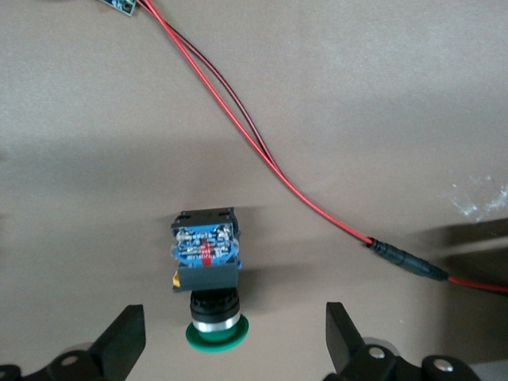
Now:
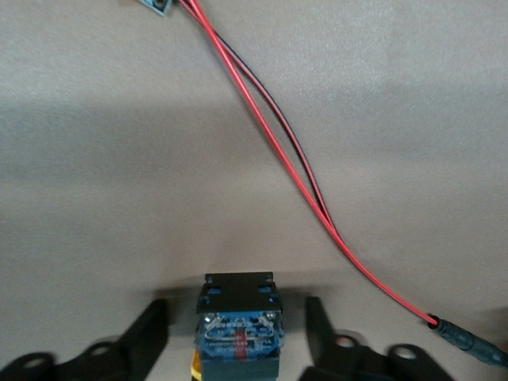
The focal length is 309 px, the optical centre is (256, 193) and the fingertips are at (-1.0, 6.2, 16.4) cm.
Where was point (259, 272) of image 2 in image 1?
[223, 208]
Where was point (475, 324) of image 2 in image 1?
[409, 244]
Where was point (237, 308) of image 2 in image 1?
[199, 223]
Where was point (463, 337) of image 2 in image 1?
[395, 253]
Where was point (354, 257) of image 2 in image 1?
[296, 190]
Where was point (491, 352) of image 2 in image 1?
[421, 265]
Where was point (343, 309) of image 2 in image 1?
[294, 236]
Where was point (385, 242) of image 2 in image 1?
[320, 177]
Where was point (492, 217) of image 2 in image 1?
[406, 151]
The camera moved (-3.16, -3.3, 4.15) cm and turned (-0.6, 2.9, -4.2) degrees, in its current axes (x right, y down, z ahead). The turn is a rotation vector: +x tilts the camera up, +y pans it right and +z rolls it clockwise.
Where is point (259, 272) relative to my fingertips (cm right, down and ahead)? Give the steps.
Same point in image 1: (223, 208)
Lens distortion: small
Without the rotation = (223, 208) rotated by (0.6, -2.9, 4.2) degrees = (206, 202)
Disparity in y = 202 - 272 = -70 px
Pixels from centre = 202 - 193 = 9 px
Depth = (focal length * move down - pixels from centre * move ahead) / disparity = (309 * (-3.3) - 9 * 4.15) / (-70) = (-1019.7 - 37.35) / (-70) = -1057.05 / (-70) = 15.1 cm
Right of the camera = (x - centre x) * depth / focal length = (259 - 256) * 15.1 / 309 = 0.1 cm
Down from the camera = (y - centre y) * depth / focal length = (272 - 193) * 15.1 / 309 = 3.9 cm
Offset = (right, down, depth) - fingertips = (0.1, 3.9, 15.1) - (-1.0, 6.2, 16.4) = (1.1, -2.3, -1.3) cm
Is that point where the fingertips would close? no
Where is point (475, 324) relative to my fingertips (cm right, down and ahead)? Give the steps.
Same point in image 1: (409, 244)
Lens distortion: small
Without the rotation = (409, 244) rotated by (0.6, -2.9, 4.2) degrees = (386, 250)
Disparity in x = 386 - 475 = -89 px
Pixels from centre = 386 - 256 = 130 px
Depth = (focal length * move right - pixels from centre * move ahead) / disparity = (309 * (-3.16) - 130 * 4.15) / (-89) = (-976.44 - 539.5) / (-89) = -1515.94 / (-89) = 17.0 cm
Right of the camera ~ 12.2 cm
Down from the camera ~ 7.3 cm
Offset = (right, down, depth) - fingertips = (12.2, 7.3, 17.0) - (-1.0, 6.2, 16.4) = (13.2, 1.1, 0.6) cm
Is that point where the fingertips would close? no
